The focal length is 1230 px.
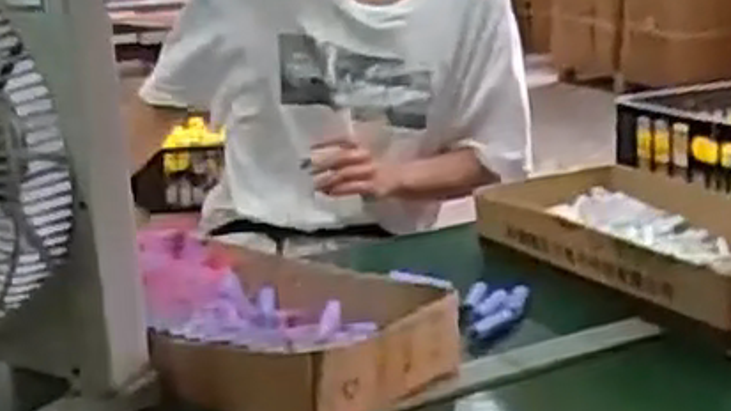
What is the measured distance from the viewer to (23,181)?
997mm

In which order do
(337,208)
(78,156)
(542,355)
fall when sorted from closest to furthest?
(78,156) → (542,355) → (337,208)

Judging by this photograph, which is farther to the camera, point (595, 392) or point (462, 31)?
point (462, 31)

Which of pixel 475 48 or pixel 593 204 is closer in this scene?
pixel 593 204

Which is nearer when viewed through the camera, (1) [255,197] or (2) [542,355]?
(2) [542,355]

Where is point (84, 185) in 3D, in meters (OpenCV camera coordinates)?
(-0.215, -0.016, 0.935)

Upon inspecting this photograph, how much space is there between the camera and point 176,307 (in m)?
1.077

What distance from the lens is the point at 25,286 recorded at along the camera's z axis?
98.3 cm

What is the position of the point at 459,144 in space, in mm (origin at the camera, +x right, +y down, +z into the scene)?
(126, -82, 1653)

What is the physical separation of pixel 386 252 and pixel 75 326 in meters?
0.518

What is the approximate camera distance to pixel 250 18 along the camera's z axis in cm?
153.1

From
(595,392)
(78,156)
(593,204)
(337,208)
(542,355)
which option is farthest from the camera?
(337,208)

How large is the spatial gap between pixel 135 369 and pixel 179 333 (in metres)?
0.059

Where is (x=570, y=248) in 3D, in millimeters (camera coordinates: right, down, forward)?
(216, 46, 1302)

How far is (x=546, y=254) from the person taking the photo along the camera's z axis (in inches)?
52.18

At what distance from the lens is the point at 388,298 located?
3.968 feet

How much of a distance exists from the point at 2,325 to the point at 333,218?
59.6cm

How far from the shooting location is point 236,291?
1132 millimetres

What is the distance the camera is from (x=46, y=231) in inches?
38.98

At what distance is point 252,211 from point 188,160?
2.605 ft

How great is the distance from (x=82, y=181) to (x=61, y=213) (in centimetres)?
6.7

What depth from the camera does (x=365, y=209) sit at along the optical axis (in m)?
1.630

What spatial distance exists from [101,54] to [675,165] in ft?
2.676
